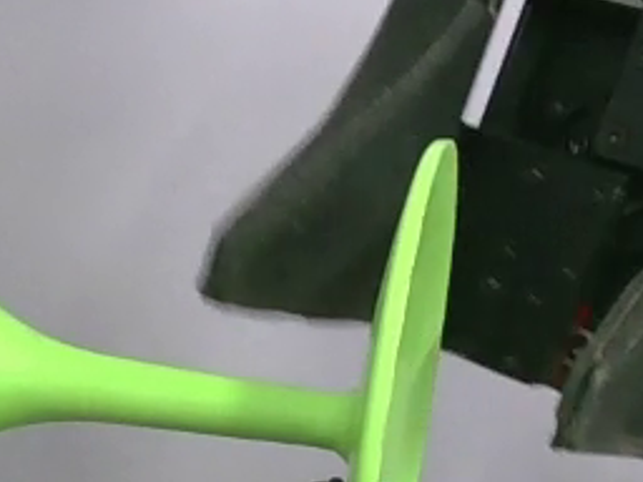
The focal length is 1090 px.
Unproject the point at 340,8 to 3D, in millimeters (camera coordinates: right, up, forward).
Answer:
(14, 141, 694)

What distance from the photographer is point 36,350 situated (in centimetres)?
14.6

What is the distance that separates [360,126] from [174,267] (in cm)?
58.3

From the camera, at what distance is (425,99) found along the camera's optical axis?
0.220 meters

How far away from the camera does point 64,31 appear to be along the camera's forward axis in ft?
2.377

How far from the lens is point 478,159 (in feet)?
0.815

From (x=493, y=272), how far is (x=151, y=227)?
1.797 feet

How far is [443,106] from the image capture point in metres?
0.225

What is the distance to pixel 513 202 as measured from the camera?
24.3cm

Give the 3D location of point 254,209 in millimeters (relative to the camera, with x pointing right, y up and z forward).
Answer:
(-11, 5, 185)

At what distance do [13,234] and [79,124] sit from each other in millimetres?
99

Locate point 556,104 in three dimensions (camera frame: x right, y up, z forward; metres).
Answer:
(0.056, 0.032, 0.258)

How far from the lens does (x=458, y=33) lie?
8.90 inches

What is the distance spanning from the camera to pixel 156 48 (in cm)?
71.9

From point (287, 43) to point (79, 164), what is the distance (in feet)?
0.548

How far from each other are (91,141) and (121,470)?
26.4cm

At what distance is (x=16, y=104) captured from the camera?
2.455 feet
